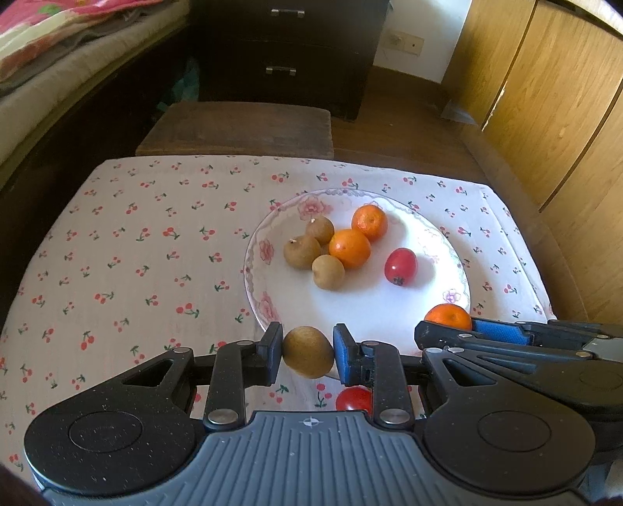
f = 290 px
the surface at 290,254 depth (from camera):
23 cm
the surface at 231,364-the surface at 477,278 closer to camera:
the surface at 231,364
the surface at 113,391 distance from viewpoint:
6 cm
